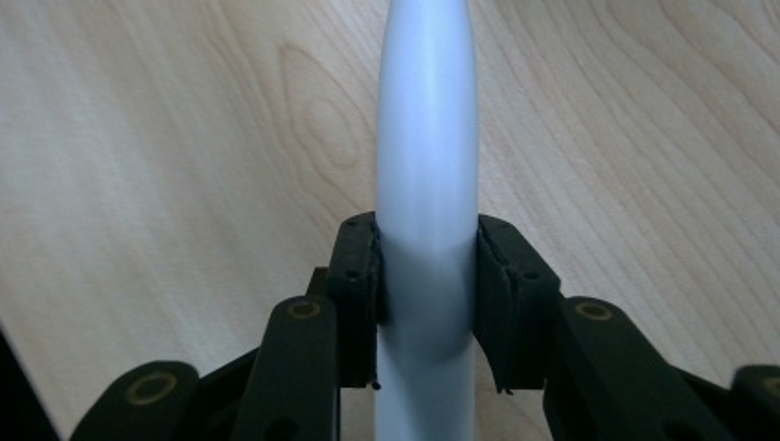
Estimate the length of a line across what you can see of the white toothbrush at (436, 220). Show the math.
Actual span: about 2.2 cm
Opposite edges: (378, 220), (475, 220)
Apparent span = 475 - 378 = 97 px
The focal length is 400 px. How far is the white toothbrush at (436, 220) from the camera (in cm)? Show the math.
Depth = focal length * actual span / apparent span = 400 * 2.2 / 97 = 9.1 cm
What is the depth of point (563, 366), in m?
0.066
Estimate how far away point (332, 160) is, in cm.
12.8
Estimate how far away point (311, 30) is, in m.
0.128
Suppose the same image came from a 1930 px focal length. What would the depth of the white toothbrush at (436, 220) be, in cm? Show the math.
Depth = focal length * actual span / apparent span = 1930 * 2.2 / 97 = 43.8 cm
